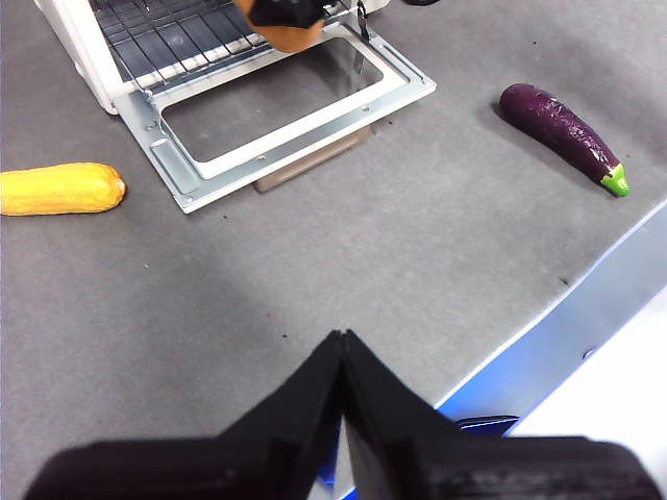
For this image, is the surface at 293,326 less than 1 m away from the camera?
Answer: yes
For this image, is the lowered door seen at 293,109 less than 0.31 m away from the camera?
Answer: no
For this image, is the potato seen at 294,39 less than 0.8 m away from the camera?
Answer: yes
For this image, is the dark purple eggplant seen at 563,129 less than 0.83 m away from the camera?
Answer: yes
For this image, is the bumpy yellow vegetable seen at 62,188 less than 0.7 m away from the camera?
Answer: yes
